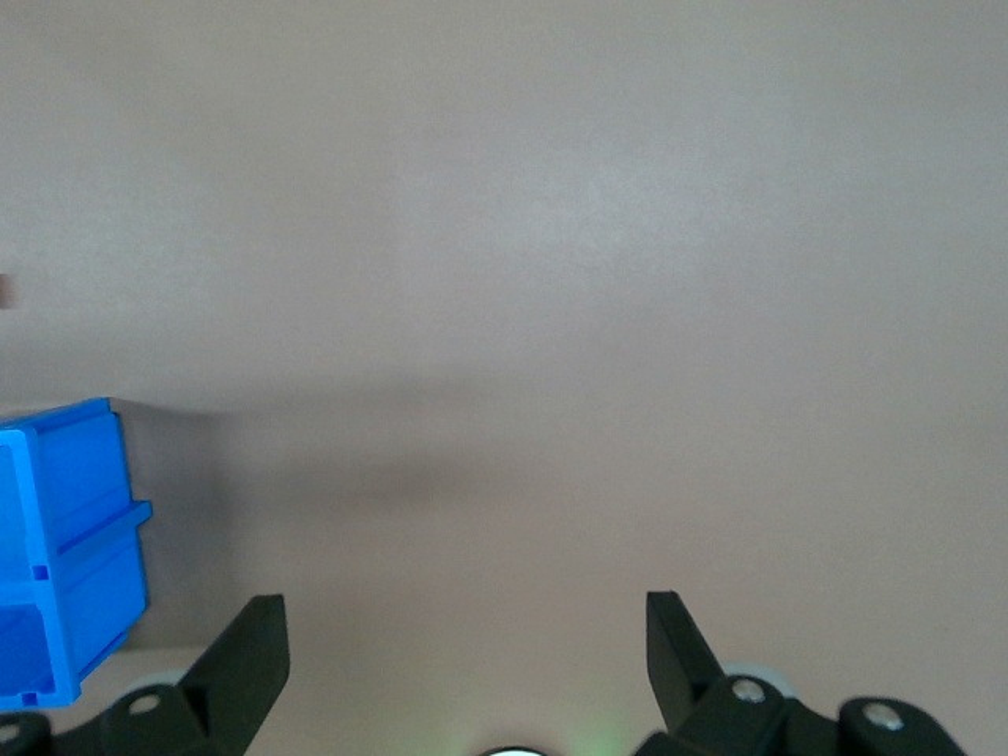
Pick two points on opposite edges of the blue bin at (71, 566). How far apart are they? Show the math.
True span ≈ 26.3 cm
Edges: (75, 405), (75, 700)
Span in the image = 700 - 405 = 295 px
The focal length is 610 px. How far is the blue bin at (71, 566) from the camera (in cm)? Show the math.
Distance = focal length · true span / span in the image = 610 · 26.3 / 295 = 54.4 cm
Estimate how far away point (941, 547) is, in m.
0.664
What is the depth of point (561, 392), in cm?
63.6
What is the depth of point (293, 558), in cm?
66.6
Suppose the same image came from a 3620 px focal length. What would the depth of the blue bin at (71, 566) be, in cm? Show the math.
Distance = focal length · true span / span in the image = 3620 · 26.3 / 295 = 322.7 cm
